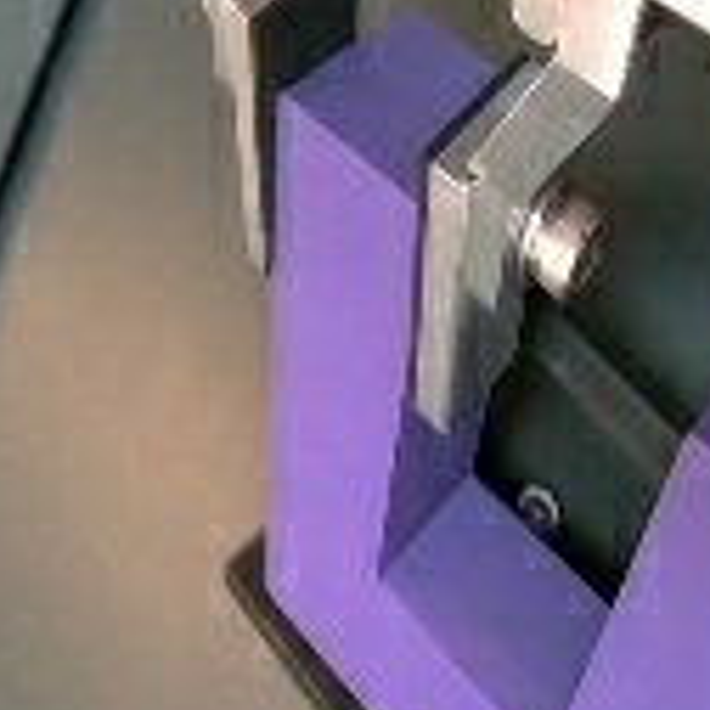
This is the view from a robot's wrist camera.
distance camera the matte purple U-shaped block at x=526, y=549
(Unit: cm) approximately 17.5 cm
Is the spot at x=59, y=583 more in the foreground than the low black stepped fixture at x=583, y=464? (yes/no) no
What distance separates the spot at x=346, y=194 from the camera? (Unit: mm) approximately 133 mm
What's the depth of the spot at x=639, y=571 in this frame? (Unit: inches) approximately 4.6 in
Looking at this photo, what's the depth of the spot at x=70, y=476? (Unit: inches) approximately 11.2 in
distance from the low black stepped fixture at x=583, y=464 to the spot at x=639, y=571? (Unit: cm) approximately 8.3 cm
